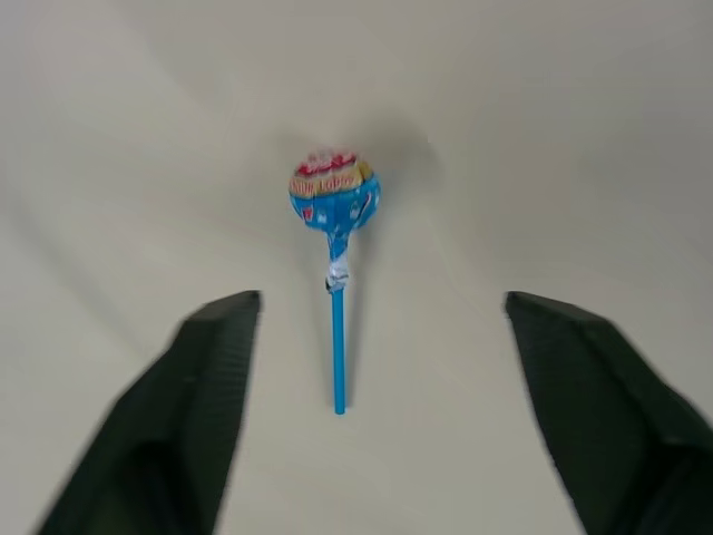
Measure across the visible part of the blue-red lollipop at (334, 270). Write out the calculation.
True span ~ 8.7 cm
Opposite edges: (334, 152), (334, 410)
Apparent span = 410 - 152 = 258 px
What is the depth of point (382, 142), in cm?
13.6
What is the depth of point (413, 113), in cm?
13.3
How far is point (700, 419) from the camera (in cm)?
6.1
